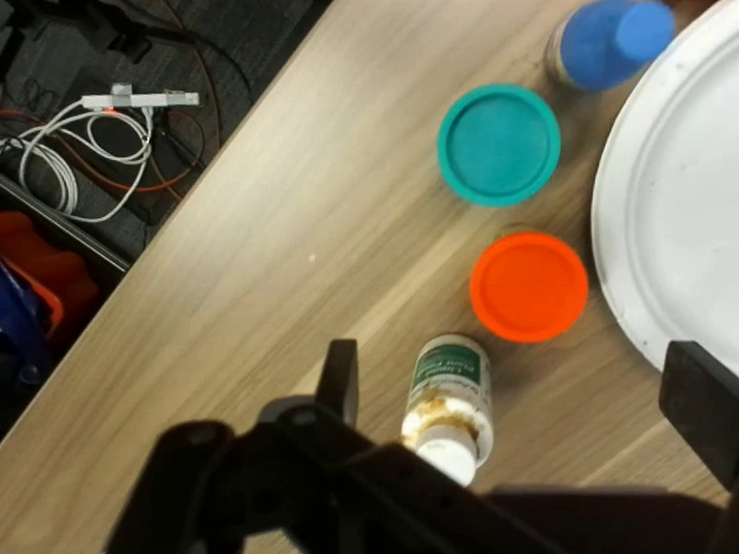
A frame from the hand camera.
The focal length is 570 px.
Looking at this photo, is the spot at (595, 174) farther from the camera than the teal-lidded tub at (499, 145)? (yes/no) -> yes
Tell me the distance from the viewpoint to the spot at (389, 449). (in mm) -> 96mm
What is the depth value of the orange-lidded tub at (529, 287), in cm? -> 25.4cm
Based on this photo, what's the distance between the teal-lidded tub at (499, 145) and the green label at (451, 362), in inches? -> 4.3in
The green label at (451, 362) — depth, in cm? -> 28.4cm
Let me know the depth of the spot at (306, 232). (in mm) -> 320mm
